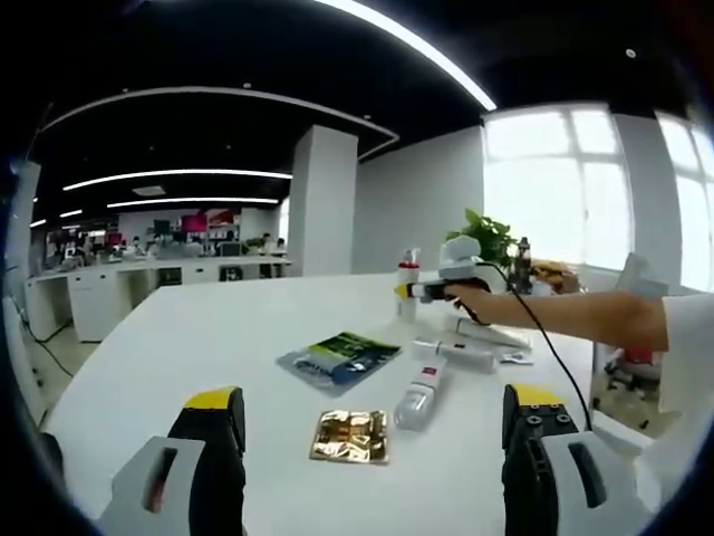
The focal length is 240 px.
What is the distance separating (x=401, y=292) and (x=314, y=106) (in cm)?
279.5

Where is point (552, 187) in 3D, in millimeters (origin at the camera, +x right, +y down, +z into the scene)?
(1797, -924, 1649)

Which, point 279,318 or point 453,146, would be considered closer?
point 279,318

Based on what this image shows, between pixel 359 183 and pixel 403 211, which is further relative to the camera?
pixel 359 183

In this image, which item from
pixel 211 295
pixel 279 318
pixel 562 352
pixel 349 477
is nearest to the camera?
pixel 349 477

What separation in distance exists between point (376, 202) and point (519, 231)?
2429mm

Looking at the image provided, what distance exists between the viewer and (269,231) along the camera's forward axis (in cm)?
513.2

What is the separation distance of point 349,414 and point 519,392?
6.55 inches

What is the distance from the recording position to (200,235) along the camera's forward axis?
12.562ft

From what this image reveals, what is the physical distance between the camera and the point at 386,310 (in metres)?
0.600

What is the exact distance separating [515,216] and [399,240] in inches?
68.93

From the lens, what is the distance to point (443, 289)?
409 millimetres

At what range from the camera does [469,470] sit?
0.419ft

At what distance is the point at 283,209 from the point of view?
502.3 centimetres

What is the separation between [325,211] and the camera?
113.48 inches

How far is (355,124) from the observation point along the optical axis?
2753 mm

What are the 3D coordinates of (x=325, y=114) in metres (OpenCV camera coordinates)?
(-0.570, -2.173, 2.476)
